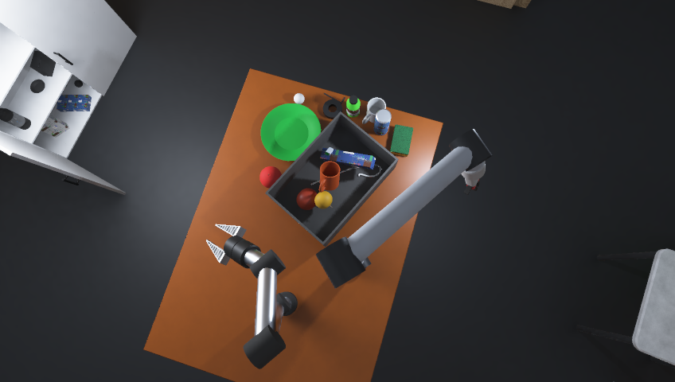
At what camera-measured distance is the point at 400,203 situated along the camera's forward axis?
2.690 ft

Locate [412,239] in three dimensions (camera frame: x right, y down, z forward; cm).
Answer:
(40.1, 26.1, 222.7)

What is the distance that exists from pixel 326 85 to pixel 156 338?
5.211 ft

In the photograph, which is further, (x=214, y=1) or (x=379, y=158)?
(x=214, y=1)

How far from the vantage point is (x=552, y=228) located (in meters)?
2.218

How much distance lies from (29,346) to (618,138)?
10.982 feet

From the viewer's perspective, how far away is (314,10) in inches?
98.63

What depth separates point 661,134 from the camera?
2.300 meters

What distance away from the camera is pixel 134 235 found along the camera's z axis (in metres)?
2.273

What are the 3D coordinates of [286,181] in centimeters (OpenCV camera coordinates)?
(-18.1, -3.2, 147.2)

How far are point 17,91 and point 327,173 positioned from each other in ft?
5.988

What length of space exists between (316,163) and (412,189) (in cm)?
72.6

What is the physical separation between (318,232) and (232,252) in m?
0.453

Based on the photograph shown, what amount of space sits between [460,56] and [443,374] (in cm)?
174.0

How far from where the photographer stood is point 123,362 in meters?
2.147

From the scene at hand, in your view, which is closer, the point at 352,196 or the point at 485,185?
the point at 352,196

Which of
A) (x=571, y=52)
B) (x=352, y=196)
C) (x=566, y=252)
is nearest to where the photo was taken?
(x=352, y=196)

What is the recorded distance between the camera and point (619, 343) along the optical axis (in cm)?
209.9

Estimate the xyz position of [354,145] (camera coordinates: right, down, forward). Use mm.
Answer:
(63, -168, 1532)

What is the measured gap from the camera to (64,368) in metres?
2.150

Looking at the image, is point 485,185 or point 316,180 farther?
point 485,185

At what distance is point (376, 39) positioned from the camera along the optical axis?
245.8cm

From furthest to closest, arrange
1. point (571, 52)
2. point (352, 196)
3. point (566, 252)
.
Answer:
point (571, 52)
point (566, 252)
point (352, 196)
